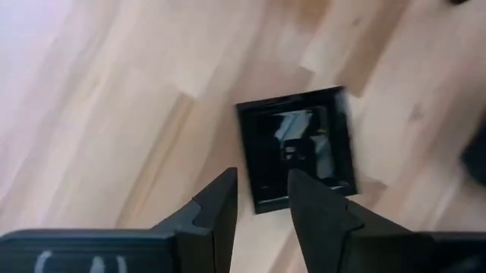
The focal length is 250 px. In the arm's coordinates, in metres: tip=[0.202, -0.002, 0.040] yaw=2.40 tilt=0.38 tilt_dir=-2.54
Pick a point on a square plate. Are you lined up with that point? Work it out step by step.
Square plate: pixel (298, 148)
Going straight down, the gripper lands at: (256, 172)
Error right in the image ≈ 0.024 m
Error up in the image ≈ 0.014 m
Image right, in the arm's axes = (cos(yaw), sin(yaw)) = (cos(2.40), sin(2.40)) = (-0.737, 0.675)
Image up, in the arm's axes = (-sin(yaw), cos(yaw)) = (-0.675, -0.737)
Move = error right × image right + error up × image up = 0.024 × (-0.737, 0.675) + 0.014 × (-0.675, -0.737) = (-0.027, 0.006) m
Goal = tip + move = (0.202, -0.002) + (-0.027, 0.006) = (0.175, 0.004) m
Distance to move = √((-0.027)² + 0.006²) = 0.028 m
Lined up (within 0.02 m)? 0.028 ≥ 0.02, so no
